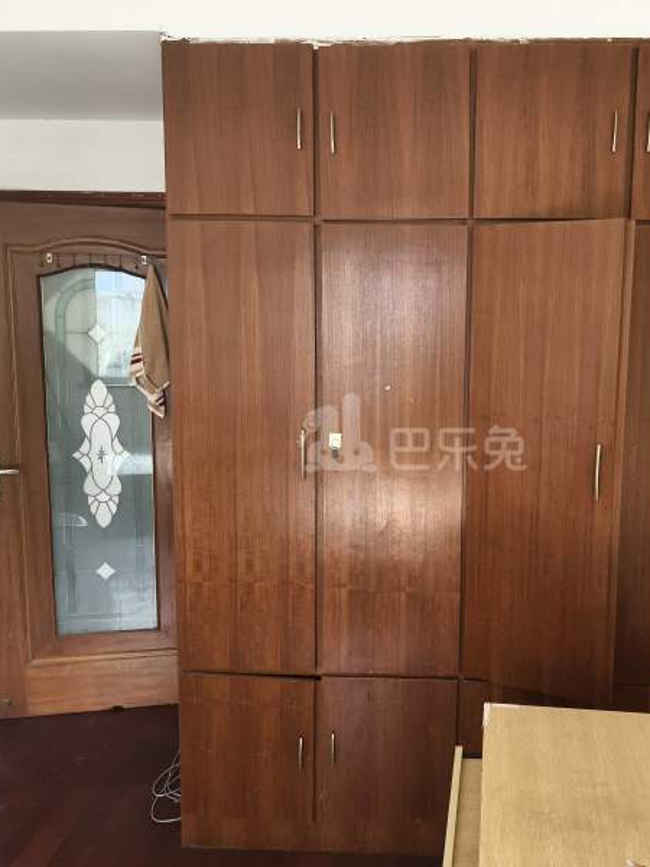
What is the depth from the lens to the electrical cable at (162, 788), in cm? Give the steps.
Edges: (175, 754), (175, 824)
True size across the view: about 23.7 cm
Size in pixels = 824 - 754 = 70 px
Focal length: about 770 px
Depth = focal length * true size / size in pixels = 770 * 23.7 / 70 = 260.7 cm
